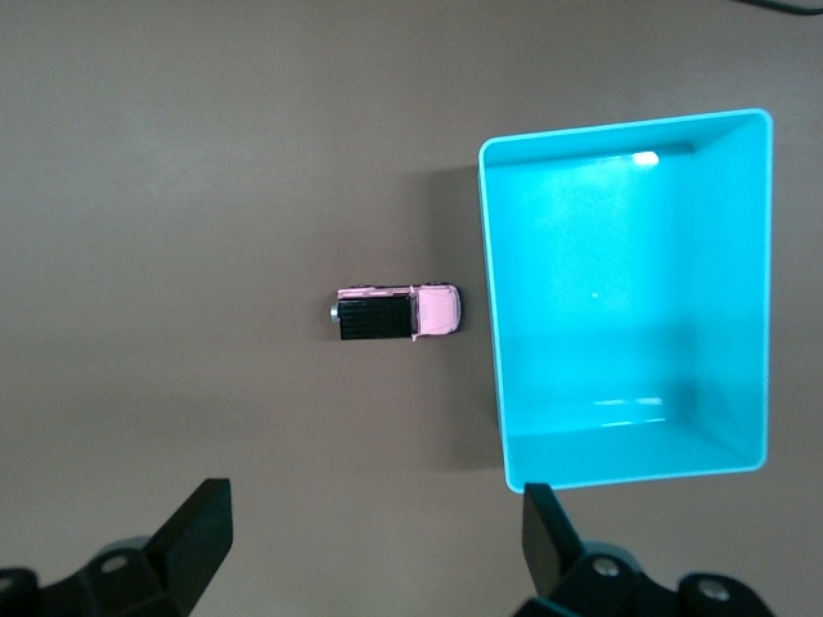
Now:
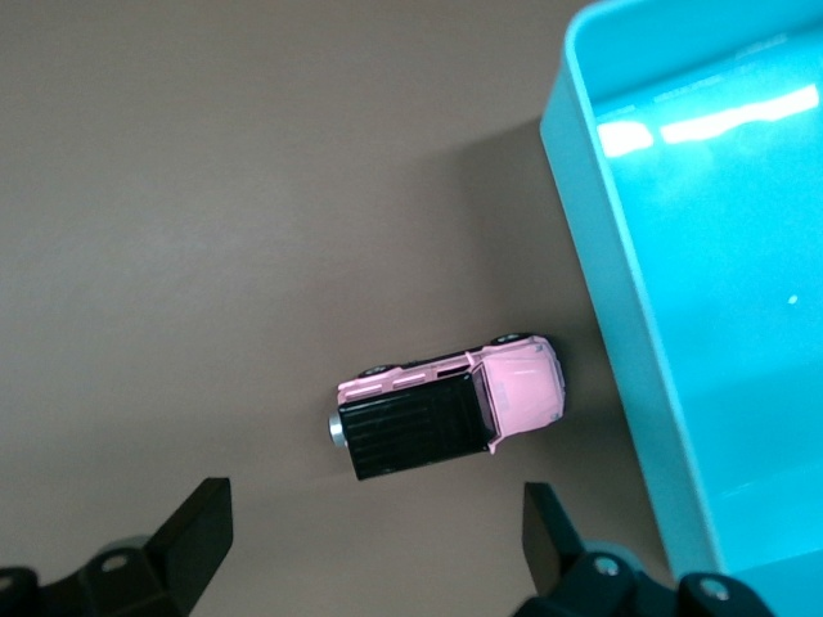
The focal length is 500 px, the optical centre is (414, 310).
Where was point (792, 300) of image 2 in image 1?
[594, 295]
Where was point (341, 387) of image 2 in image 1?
[339, 291]
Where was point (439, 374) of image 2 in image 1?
[393, 294]
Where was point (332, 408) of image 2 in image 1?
[333, 301]
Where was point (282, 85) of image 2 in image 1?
[339, 113]
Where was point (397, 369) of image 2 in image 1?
[372, 288]
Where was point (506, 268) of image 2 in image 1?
[443, 244]
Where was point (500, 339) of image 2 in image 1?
[431, 283]
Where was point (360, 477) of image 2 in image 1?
[342, 338]
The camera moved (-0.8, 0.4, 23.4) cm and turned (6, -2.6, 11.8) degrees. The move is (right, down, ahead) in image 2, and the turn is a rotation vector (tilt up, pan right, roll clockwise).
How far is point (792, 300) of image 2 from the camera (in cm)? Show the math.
Match in image 1: (594, 295)
Lens distortion: small
Corrected for the turn = (594, 295) rotated by (-6, 2.6, -11.8) degrees = (618, 308)
Shift in x = 618 − 792 = -174 px
Pixels from centre = 618 − 414 = 204 px
Depth = (focal length × move right − pixels from centre × move ahead) ÷ shift = (500 × (-0.8) − 204 × 23.4) ÷ (-174) = (-400 − 4773.6) ÷ (-174) = -5173.6 ÷ (-174) = 29.7 cm
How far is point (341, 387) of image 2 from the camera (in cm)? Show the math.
Match in image 1: (339, 291)
Lens distortion: small
Corrected for the turn = (339, 291) rotated by (-6, 2.6, -11.8) degrees = (365, 356)
Shift in y = 356 − 387 = -31 px
Pixels from centre = 356 − 310 = 46 px
Depth = (focal length × move down − pixels from centre × move ahead) ÷ shift = (500 × 0.4 − 46 × 23.4) ÷ (-31) = (200 − 1076.4) ÷ (-31) = -876.4 ÷ (-31) = 28.3 cm
